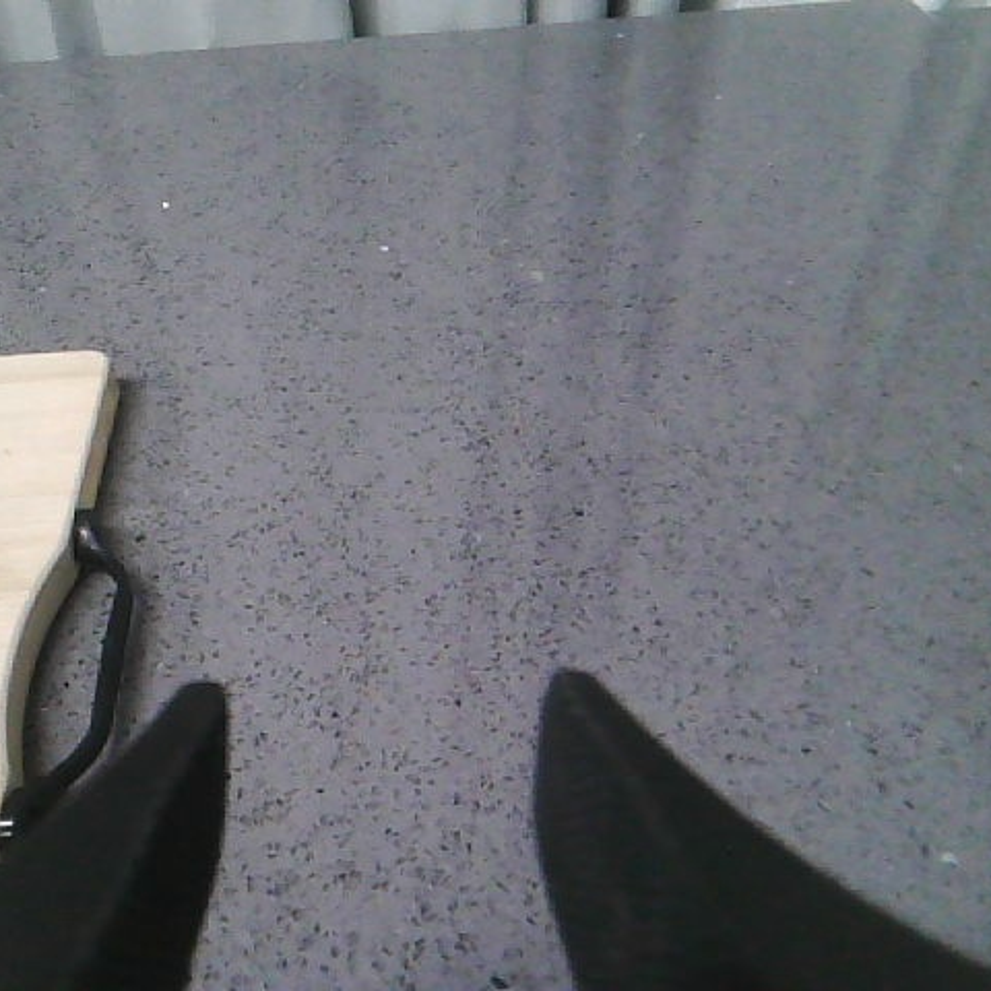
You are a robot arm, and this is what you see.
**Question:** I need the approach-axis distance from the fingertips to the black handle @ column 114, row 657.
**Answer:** roughly 15.5 cm

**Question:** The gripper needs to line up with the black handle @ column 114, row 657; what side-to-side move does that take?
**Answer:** 7.8 cm to the left

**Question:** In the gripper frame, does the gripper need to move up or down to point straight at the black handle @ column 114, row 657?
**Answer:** down

